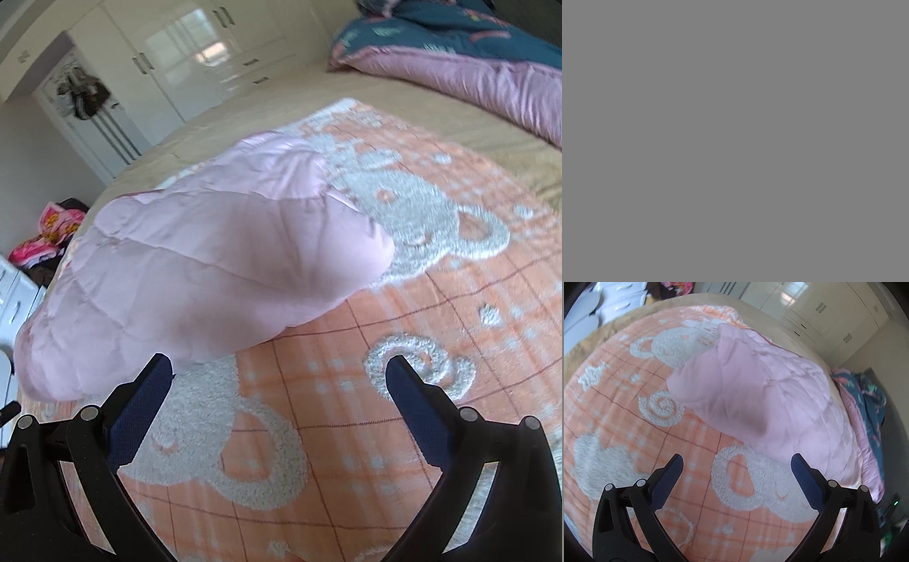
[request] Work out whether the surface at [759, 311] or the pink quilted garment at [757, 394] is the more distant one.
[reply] It would be the surface at [759, 311].
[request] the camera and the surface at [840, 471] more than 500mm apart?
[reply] nope
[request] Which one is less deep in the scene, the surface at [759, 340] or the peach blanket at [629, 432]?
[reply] The peach blanket at [629, 432] is nearer the lens.
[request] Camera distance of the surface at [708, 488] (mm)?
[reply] That's 159mm.
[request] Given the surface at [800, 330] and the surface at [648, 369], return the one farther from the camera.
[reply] Looks like the surface at [800, 330].
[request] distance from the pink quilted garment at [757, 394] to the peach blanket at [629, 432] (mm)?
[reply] Around 178mm, point to point.
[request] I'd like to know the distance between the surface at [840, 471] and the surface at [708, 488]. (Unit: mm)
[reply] Straight line: 280mm.
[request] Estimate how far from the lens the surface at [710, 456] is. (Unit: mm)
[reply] Its depth is about 183mm.
